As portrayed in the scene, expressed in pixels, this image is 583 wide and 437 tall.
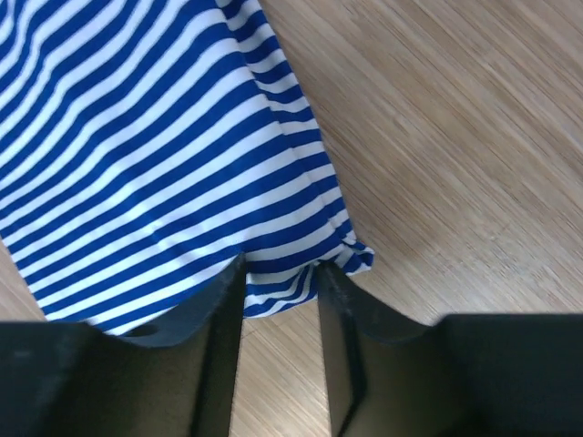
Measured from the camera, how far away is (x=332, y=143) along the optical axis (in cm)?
14.2

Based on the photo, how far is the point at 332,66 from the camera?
0.13m

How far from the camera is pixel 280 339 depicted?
186 mm

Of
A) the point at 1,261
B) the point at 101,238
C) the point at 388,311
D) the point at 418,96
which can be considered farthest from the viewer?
the point at 1,261

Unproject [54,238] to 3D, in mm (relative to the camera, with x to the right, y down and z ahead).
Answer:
(-124, 9, 184)

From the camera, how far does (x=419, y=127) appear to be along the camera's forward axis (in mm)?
128

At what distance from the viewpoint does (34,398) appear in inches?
1.16

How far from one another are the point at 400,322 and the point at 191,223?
0.10 metres

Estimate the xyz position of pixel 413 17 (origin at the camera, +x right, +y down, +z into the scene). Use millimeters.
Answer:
(40, -68, 118)

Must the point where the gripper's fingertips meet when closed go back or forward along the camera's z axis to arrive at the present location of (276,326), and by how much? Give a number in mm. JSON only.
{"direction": "forward", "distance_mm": 35}

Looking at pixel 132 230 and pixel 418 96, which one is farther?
pixel 132 230

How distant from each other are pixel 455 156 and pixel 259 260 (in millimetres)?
83

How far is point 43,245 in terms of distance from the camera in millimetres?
188

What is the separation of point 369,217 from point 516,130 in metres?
0.06

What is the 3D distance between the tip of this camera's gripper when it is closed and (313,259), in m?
0.01

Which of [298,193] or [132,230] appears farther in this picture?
[132,230]

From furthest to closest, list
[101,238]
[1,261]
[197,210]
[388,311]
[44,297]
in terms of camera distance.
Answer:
[1,261] > [44,297] > [101,238] > [197,210] > [388,311]

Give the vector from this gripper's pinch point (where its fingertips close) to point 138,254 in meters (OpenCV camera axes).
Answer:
(-0.068, -0.002, 0.017)

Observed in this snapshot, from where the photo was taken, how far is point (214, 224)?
0.482 ft

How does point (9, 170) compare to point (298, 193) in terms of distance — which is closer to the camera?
point (298, 193)

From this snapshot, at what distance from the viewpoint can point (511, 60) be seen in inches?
4.42

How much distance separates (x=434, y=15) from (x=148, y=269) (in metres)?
0.15

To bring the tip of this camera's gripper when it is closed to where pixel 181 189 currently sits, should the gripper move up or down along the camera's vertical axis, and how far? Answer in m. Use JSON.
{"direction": "up", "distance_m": 0.031}

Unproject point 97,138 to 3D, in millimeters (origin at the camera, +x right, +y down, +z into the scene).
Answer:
(-84, -35, 152)

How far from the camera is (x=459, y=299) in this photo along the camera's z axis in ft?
0.47

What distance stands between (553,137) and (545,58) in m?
0.02

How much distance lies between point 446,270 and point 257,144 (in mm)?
89
